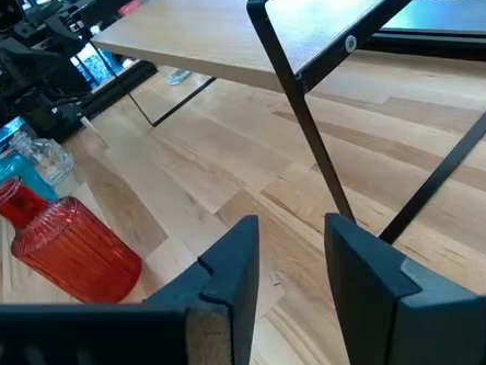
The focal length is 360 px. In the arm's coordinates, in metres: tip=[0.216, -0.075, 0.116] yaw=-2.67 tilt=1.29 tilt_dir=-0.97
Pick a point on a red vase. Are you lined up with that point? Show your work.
Red vase: at (66, 244)
Going straight down, the gripper lands: below the image
Gap right in the image ~ -0.197 m
Gap up in the image ~ 0.100 m
Image right, in the arm's axes = (cos(yaw), sin(yaw)) = (cos(-2.67), sin(-2.67)) = (-0.891, -0.454)
Image up, in the arm's axes = (-sin(yaw), cos(yaw)) = (0.454, -0.891)
Move = gap right * image right + gap up * image up = -0.197 * (-0.891, -0.454) + 0.100 * (0.454, -0.891) = (0.221, 0.000) m
Target = tip + move = (0.216, -0.075) + (0.221, 0.000) = (0.437, -0.075) m
Distance to move = sqrt(0.221**2 + 0.000**2) = 0.221 m
Lined up (within 0.02 m)? 0.221 >= 0.02, so no
